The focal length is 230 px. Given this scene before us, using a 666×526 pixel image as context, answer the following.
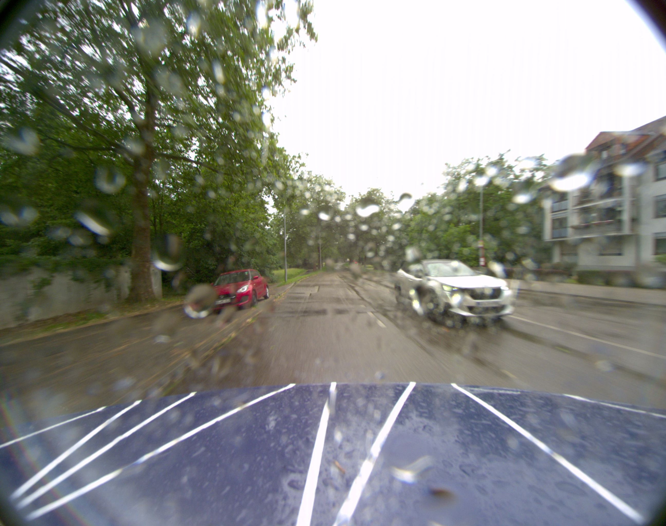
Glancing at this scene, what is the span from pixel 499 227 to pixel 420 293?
31021mm

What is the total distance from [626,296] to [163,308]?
19759 millimetres

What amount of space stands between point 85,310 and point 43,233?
1174cm

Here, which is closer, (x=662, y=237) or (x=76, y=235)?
(x=76, y=235)

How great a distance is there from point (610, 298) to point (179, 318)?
1638cm

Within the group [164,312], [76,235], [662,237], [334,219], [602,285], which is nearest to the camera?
[164,312]

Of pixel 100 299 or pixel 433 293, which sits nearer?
pixel 433 293

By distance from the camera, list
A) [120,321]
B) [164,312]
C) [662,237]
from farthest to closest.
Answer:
[662,237] → [164,312] → [120,321]

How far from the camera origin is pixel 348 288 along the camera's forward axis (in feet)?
47.4

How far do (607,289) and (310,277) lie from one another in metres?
23.6

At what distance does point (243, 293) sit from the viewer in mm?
7984

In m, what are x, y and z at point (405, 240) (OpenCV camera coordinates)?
(12.51, -4.41, 41.18)

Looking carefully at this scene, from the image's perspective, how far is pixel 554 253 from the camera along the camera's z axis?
81.8 feet

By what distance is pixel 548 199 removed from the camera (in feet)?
80.2

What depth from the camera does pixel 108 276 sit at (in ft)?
33.4

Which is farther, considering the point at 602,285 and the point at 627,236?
the point at 627,236

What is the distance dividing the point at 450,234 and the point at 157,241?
26851 mm

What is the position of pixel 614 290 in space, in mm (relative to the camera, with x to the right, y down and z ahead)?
(13383, 1179, 11177)

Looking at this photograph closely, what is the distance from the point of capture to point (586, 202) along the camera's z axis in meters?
21.0

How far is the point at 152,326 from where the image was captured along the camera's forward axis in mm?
7356

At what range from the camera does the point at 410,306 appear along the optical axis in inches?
318

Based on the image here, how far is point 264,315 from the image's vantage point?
7.90 meters

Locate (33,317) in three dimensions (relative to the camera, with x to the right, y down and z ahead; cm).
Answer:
(-981, 169, 763)
